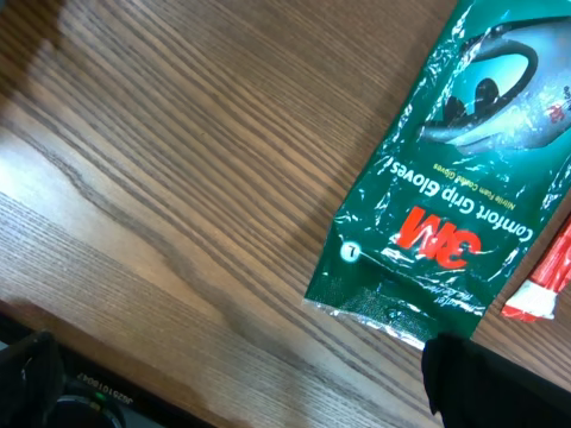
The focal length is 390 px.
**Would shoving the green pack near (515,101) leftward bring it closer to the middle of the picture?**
yes

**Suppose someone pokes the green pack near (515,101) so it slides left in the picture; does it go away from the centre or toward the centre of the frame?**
toward the centre

